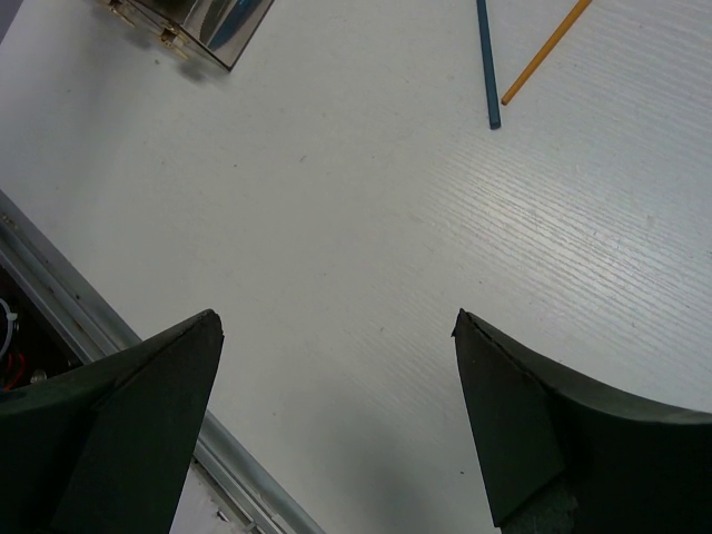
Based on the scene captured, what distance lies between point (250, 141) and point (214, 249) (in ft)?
0.307

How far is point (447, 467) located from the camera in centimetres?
26.8

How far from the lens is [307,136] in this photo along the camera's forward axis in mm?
338

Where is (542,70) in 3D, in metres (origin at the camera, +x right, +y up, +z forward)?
(0.120, 0.131, 0.278)

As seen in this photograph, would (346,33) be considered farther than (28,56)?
No

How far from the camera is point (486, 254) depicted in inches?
10.88

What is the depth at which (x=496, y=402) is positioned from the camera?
10.7cm

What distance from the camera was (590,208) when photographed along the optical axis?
258 millimetres

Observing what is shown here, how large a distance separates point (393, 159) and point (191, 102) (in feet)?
0.668

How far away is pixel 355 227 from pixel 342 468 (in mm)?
166

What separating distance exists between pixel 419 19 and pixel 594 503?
13.11 inches

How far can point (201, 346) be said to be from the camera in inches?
5.08

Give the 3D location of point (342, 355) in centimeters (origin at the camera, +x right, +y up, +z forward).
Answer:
(-1.0, -5.7, 30.3)

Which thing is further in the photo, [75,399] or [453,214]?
[453,214]

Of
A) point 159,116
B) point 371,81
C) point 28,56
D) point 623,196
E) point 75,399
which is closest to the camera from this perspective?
point 75,399

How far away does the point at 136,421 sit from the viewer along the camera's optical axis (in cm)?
9.1

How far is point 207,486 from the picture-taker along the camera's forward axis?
0.323m

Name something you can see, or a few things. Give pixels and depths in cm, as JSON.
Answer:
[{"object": "orange", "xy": [546, 51], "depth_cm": 27.8}]
